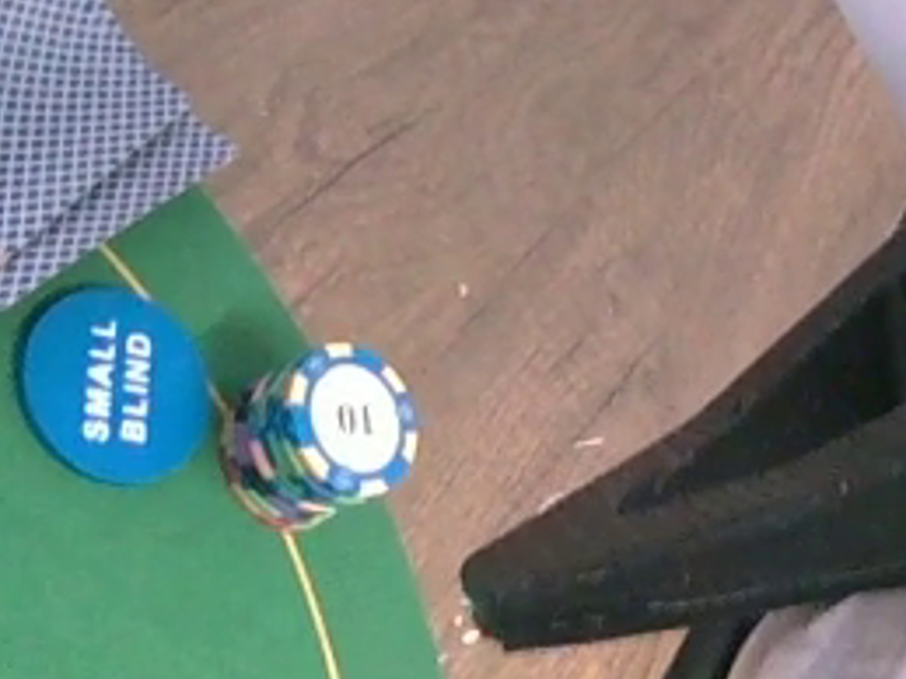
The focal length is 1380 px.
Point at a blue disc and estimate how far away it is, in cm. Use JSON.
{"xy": [110, 369], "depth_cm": 33.0}
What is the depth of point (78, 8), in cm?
34.9
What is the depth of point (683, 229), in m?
0.54
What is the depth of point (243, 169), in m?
0.38
